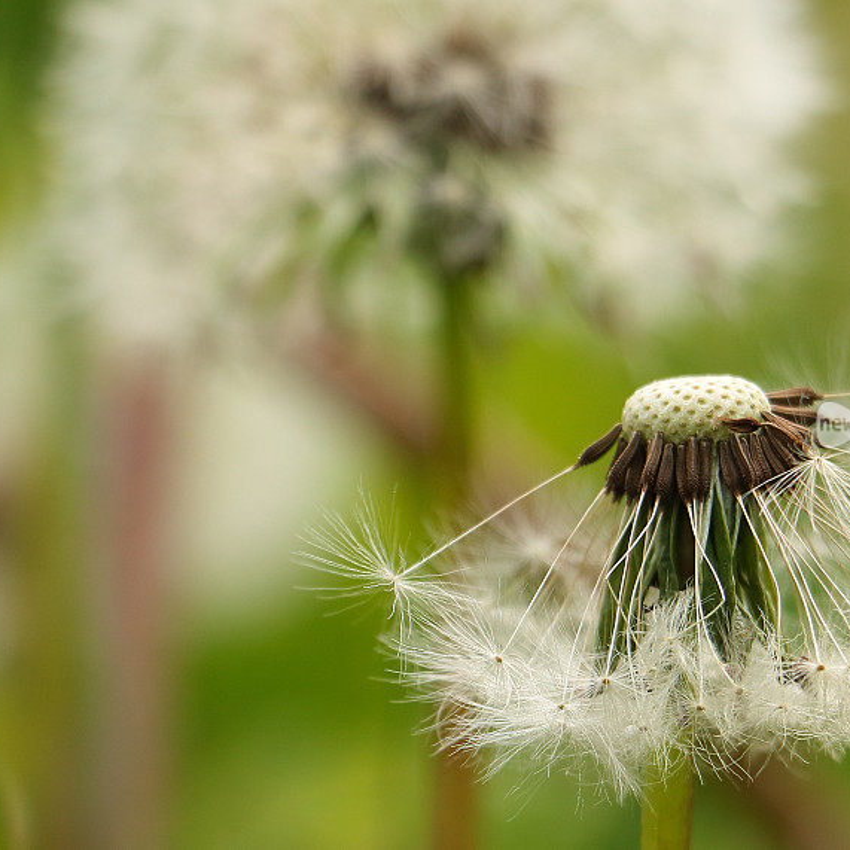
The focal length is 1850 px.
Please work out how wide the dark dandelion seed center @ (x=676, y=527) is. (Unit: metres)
0.013 m.
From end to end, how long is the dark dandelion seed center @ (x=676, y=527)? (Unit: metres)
0.019 m.
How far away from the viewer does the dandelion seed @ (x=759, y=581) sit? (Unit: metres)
0.108 m.
